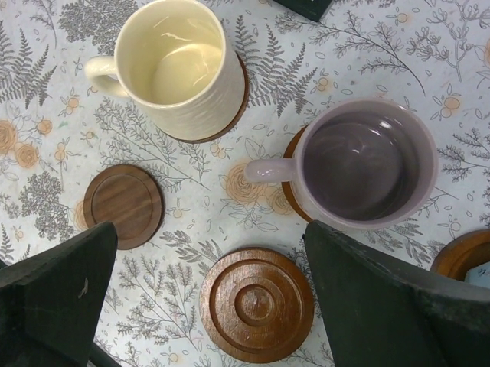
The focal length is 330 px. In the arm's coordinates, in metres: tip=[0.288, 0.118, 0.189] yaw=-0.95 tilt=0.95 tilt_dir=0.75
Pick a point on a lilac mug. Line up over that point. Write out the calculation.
Lilac mug: pixel (362, 160)
Where the gripper would land: (246, 217)
Error right in the picture ≈ 0.108 m
Error up in the picture ≈ 0.052 m
Picture right, in the arm's axes = (cos(yaw), sin(yaw)) = (cos(-0.95), sin(-0.95)) = (0.582, -0.813)
Picture up, in the arm's axes = (-sin(yaw), cos(yaw)) = (0.813, 0.582)
Move = error right · picture right + error up · picture up = 0.108 · (0.582, -0.813) + 0.052 · (0.813, 0.582) = (0.105, -0.058) m
New position = tip + move = (0.288, 0.118) + (0.105, -0.058) = (0.393, 0.060) m
Length of the move = √(0.105² + (-0.058)²) = 0.120 m
Lined up before moving (within 0.02 m)? 0.120 ≥ 0.02, so no
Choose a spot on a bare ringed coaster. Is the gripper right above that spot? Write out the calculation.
Bare ringed coaster: pixel (257, 305)
Where the gripper would land: (246, 217)
Error right in the picture ≈ 0.010 m
Error up in the picture ≈ -0.084 m
Picture right, in the arm's axes = (cos(yaw), sin(yaw)) = (cos(-0.95), sin(-0.95)) = (0.582, -0.813)
Picture up, in the arm's axes = (-sin(yaw), cos(yaw)) = (0.813, 0.582)
Move = error right · picture right + error up · picture up = 0.010 · (0.582, -0.813) + (-0.084) · (0.813, 0.582) = (-0.062, -0.057) m
New position = tip + move = (0.288, 0.118) + (-0.062, -0.057) = (0.226, 0.061) m
Length of the move = √((-0.062)² + (-0.057)²) = 0.084 m
Lined up (within 0.02 m)? 0.084 ≥ 0.02, so no
